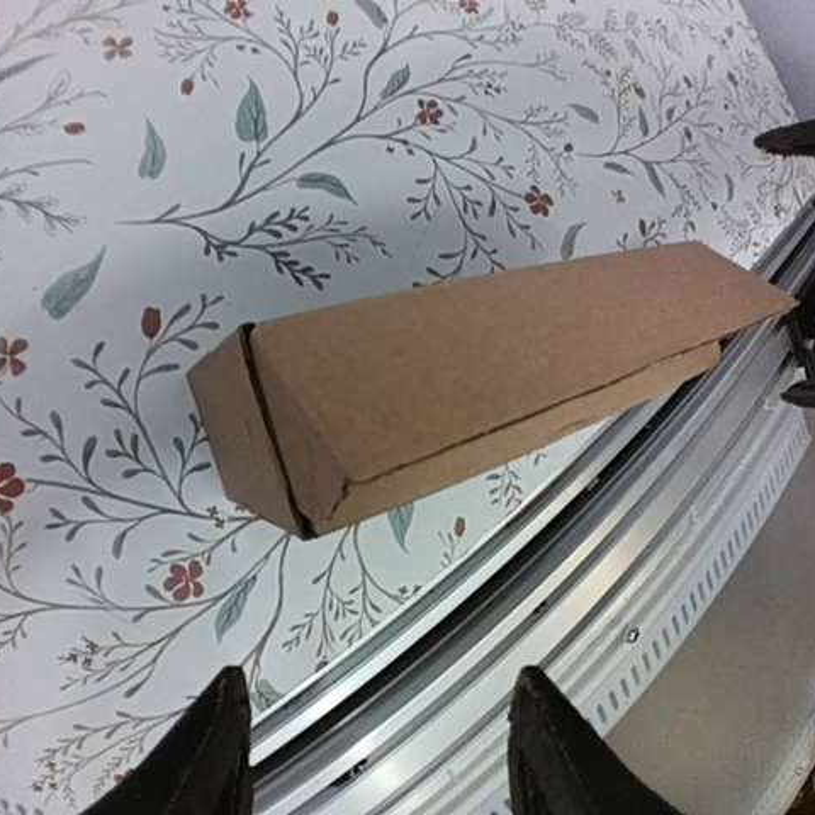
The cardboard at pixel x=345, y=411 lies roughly 0.05 meters from the fingertips.
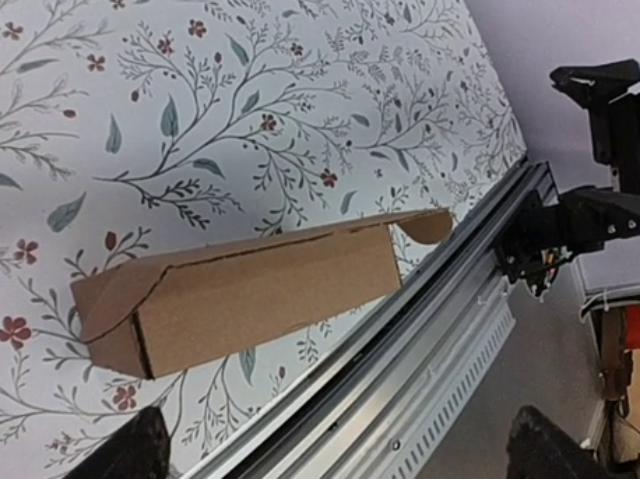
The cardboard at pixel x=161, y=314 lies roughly 0.12 meters from the fingertips.
